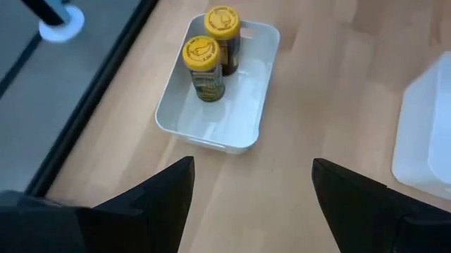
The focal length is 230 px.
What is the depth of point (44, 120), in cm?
38.4
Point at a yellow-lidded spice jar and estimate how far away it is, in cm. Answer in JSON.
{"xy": [201, 48], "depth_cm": 29.3}
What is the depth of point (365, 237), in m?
0.070
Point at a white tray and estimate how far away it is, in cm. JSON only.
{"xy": [216, 125], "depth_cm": 37.5}
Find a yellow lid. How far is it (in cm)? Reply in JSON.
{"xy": [221, 21], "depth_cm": 30.7}
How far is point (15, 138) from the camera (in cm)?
37.8
